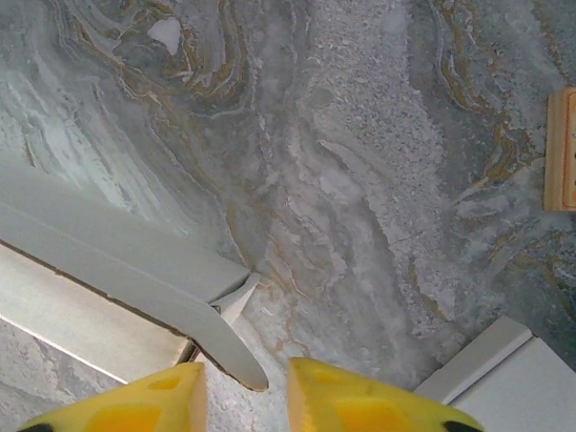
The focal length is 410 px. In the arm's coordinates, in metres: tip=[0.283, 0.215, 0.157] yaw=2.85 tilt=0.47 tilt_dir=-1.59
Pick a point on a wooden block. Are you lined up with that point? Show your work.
Wooden block: at (560, 198)
Where the gripper would land: (279, 290)
Error right in the picture ≈ 0.140 m
Error up in the picture ≈ 0.047 m
Picture right, in the arm's axes = (cos(yaw), sin(yaw)) = (cos(2.85), sin(2.85)) = (-0.958, 0.287)
Picture up, in the arm's axes = (-sin(yaw), cos(yaw)) = (-0.287, -0.958)
Move = error right × picture right + error up × picture up = 0.140 × (-0.958, 0.287) + 0.047 × (-0.287, -0.958) = (-0.148, -0.005) m
New position = tip + move = (0.283, 0.215) + (-0.148, -0.005) = (0.135, 0.210) m
Length of the move = √((-0.148)² + (-0.005)²) = 0.148 m
Lined up (within 0.02 m)? 0.148 ≥ 0.02, so no
